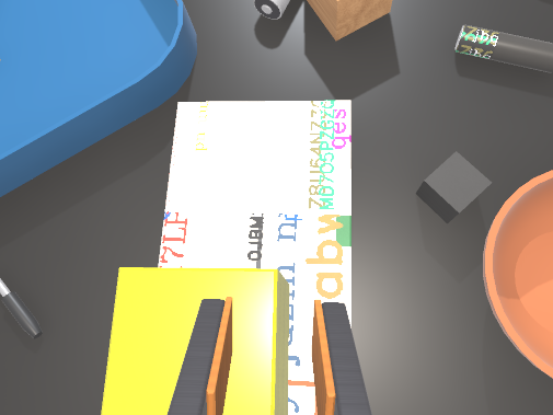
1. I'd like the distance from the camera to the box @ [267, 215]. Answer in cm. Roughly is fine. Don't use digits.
twenty-one centimetres
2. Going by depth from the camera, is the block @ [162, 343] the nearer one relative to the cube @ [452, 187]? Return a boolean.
true
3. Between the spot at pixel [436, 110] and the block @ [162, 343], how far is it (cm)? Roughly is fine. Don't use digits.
eighteen centimetres
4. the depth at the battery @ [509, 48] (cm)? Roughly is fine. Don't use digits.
twenty-three centimetres
